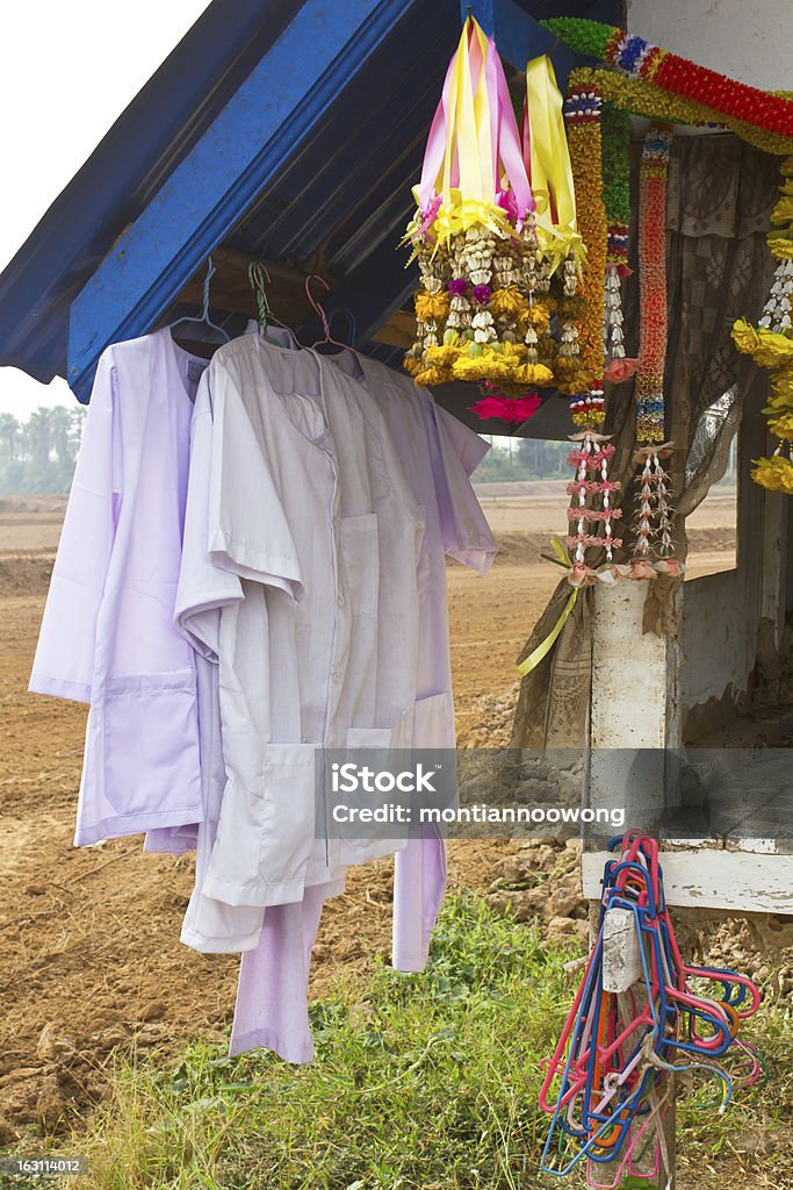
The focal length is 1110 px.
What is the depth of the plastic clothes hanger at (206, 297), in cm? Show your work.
Edges: (210, 257), (211, 332)
Real size ~ 15.5 cm
Apparent size = sqrt((211 - 210)**2 + (332 - 257)**2) = 75 px
Depth = focal length * real size / apparent size = 1110 * 15.5 / 75 = 229.4 cm
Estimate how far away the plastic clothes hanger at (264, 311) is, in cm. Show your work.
Edges: (251, 262), (290, 349)
Real size ~ 21.5 cm
Apparent size = sqrt((290 - 251)**2 + (349 - 262)**2) = 95 px
Depth = focal length * real size / apparent size = 1110 * 21.5 / 95 = 251.2 cm
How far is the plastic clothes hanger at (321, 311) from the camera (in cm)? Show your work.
Edges: (312, 273), (342, 351)
Real size ~ 20.4 cm
Apparent size = sqrt((342 - 312)**2 + (351 - 273)**2) = 84 px
Depth = focal length * real size / apparent size = 1110 * 20.4 / 84 = 269.6 cm
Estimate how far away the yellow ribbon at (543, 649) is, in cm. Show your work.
Edges: (556, 537), (524, 677)
Real size ~ 32.3 cm
Apparent size = sqrt((556 - 524)**2 + (677 - 537)**2) = 144 px
Depth = focal length * real size / apparent size = 1110 * 32.3 / 144 = 249.0 cm
